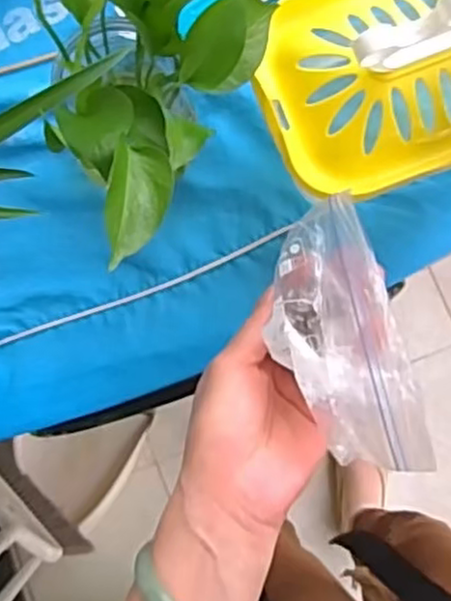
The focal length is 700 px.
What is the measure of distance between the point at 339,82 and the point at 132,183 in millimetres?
146

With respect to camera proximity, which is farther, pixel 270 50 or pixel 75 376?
pixel 75 376

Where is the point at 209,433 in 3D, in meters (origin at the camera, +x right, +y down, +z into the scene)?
(-0.010, 0.065, 0.366)

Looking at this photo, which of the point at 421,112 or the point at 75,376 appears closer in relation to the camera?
the point at 421,112

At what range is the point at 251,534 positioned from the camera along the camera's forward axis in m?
0.361

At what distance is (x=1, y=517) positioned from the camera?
1.065 meters

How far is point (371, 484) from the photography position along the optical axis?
1.293 metres

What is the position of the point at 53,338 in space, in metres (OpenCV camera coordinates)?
(-0.121, 0.026, 0.491)

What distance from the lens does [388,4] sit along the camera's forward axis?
0.393 m

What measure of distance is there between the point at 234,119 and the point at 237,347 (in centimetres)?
18.6

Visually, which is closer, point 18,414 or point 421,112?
point 421,112

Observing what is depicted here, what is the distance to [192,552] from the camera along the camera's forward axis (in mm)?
356

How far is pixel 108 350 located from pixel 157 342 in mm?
34

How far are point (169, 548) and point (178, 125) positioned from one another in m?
0.205

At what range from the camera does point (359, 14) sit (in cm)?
39.3

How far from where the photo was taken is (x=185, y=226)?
1.622 ft

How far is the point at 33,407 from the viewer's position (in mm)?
481

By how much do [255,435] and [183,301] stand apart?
0.144 m

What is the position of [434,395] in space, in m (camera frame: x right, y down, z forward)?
(0.367, 0.162, 1.333)

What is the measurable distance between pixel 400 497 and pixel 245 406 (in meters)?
1.011

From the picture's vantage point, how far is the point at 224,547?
0.356m
